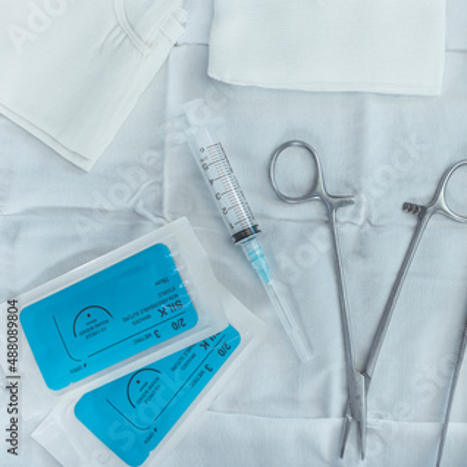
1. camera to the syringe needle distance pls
Around 0.452 m.
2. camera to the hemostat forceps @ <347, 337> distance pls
Around 0.448 m.
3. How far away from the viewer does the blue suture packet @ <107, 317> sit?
Around 0.442 m.
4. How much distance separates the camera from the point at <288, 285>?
Around 0.458 m.
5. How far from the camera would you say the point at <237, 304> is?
Around 0.453 m.
